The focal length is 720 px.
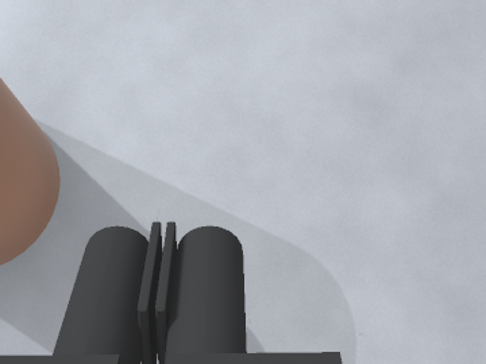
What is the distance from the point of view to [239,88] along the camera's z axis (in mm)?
306

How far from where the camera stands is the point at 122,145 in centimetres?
29.8

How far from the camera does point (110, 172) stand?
0.970ft

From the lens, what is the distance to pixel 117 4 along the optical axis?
314 mm

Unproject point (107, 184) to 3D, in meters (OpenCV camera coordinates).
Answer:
(-0.055, 0.001, 0.294)

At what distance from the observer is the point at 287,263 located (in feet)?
0.946

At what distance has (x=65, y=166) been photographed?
29.6 cm

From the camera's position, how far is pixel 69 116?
0.987ft

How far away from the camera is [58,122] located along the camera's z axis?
0.984 ft

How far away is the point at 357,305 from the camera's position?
285 millimetres
